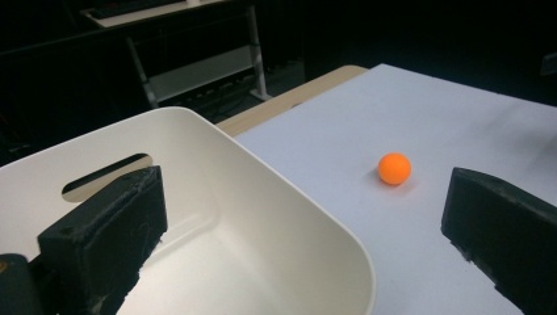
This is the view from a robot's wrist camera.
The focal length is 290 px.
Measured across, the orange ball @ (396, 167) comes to 3.8 cm.
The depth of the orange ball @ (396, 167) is 35.4 cm.
